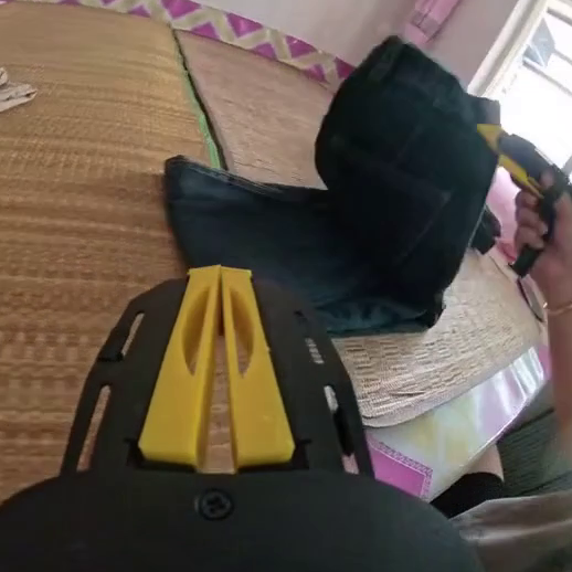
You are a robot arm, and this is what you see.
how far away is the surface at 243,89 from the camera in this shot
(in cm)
approx. 95.3 centimeters

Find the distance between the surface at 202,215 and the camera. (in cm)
approx. 39.3 centimeters

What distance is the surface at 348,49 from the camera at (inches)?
approx. 75.1 inches

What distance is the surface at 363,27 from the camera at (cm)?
approx. 178.0 centimeters

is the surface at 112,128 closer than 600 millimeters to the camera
yes

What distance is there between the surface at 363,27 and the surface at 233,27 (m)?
approx. 0.974 meters

